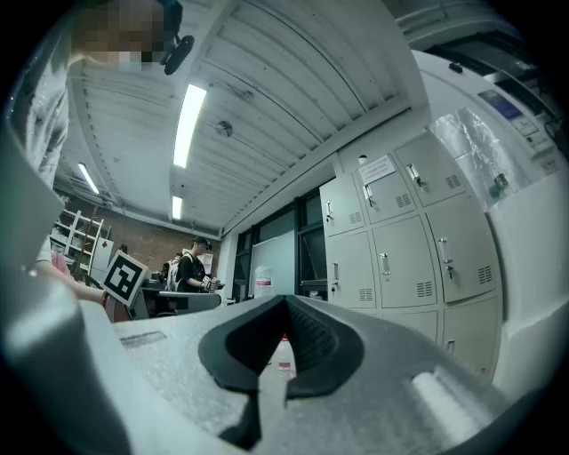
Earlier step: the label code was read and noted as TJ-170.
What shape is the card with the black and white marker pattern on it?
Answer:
Square
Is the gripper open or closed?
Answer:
The gripper looks partly open, with a gap between its black fingers.
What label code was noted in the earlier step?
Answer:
TJ-170
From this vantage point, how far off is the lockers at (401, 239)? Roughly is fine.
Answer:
2 ft
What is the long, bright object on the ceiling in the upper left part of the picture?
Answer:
A fluorescent ceiling light
